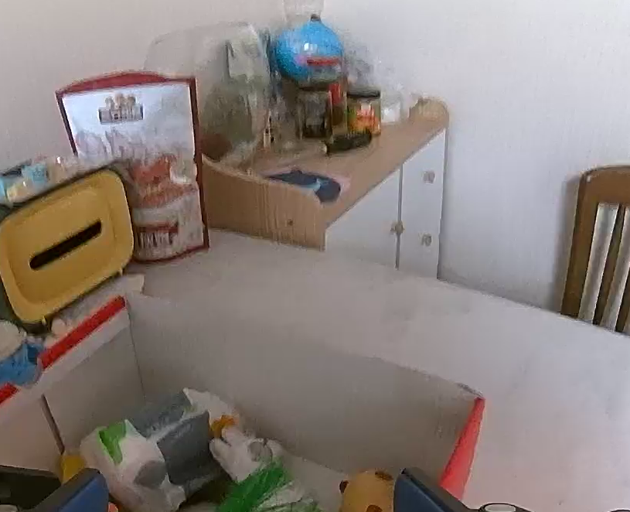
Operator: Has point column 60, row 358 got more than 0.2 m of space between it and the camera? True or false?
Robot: true
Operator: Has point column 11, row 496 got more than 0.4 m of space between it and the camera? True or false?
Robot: false
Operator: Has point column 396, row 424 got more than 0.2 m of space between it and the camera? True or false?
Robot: true
